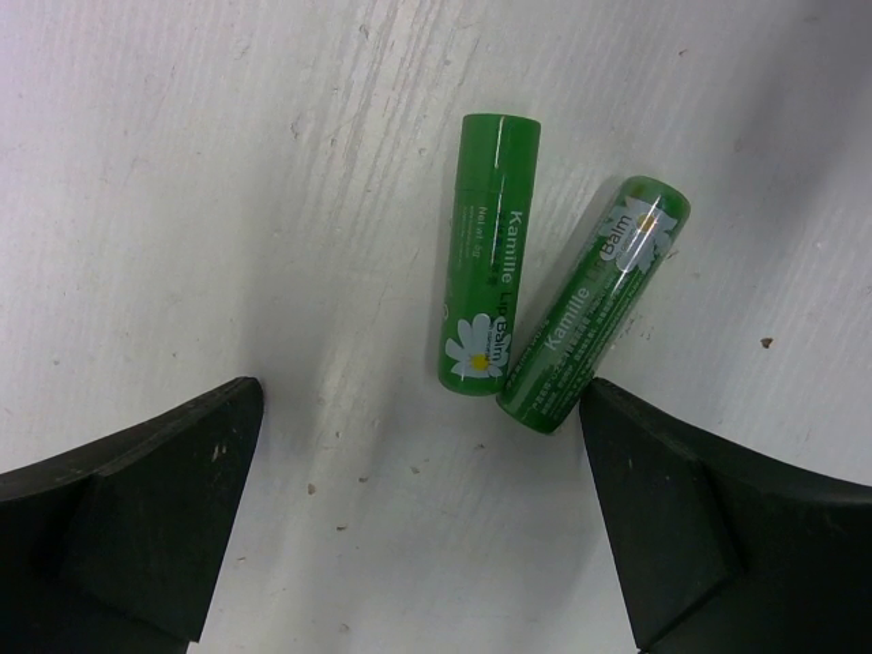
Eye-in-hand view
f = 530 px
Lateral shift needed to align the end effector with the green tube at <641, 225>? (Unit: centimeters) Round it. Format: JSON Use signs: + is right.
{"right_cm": 5}
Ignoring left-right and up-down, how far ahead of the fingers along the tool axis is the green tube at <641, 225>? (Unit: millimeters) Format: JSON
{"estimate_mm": 17}
